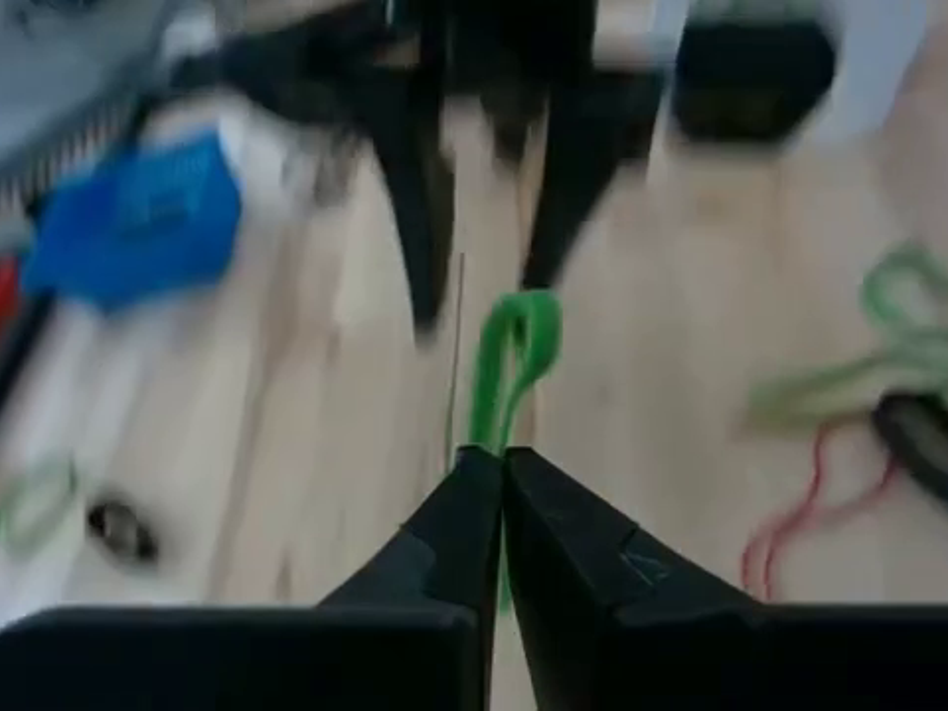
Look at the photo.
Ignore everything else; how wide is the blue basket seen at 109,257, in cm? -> My estimate is 15.8 centimetres.
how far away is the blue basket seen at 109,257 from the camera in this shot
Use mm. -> Somewhere near 436 millimetres.
